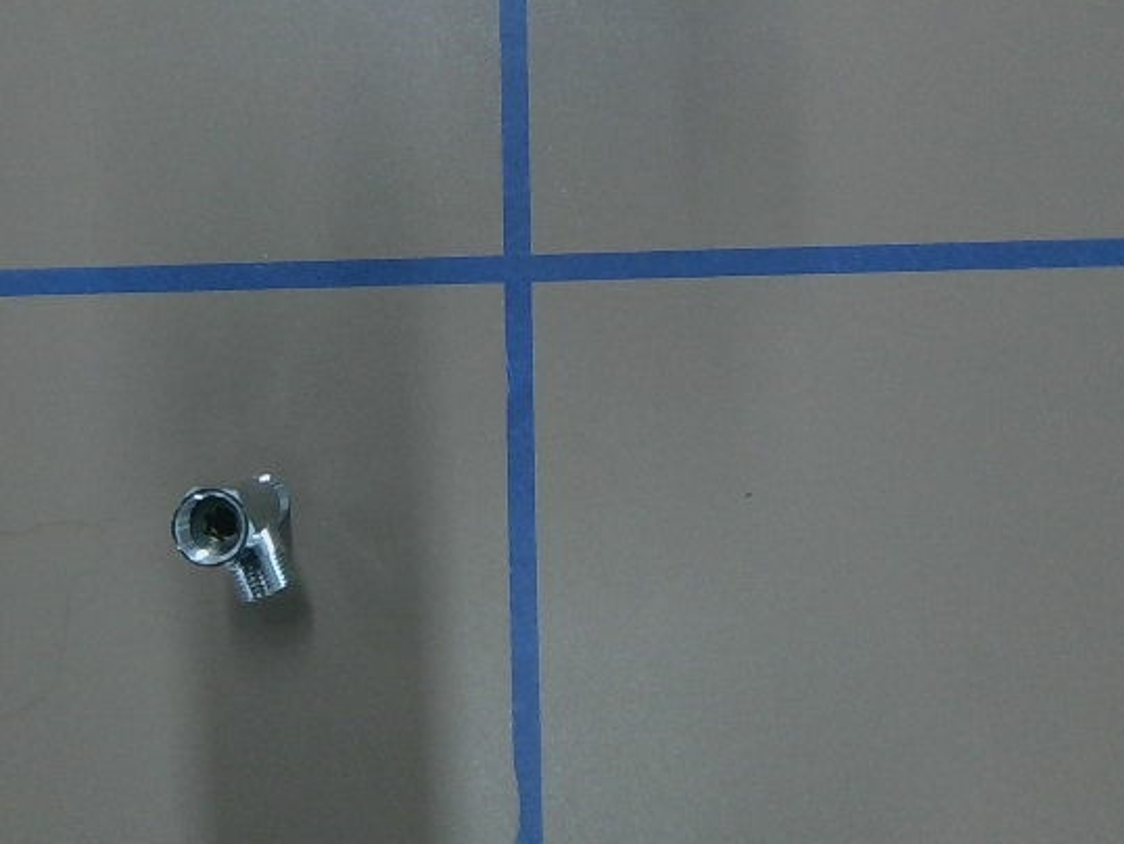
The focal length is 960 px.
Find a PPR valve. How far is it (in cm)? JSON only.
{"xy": [224, 525], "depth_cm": 31.0}
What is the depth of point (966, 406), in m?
0.347
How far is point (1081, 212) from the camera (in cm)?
34.7
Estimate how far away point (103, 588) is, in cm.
35.7
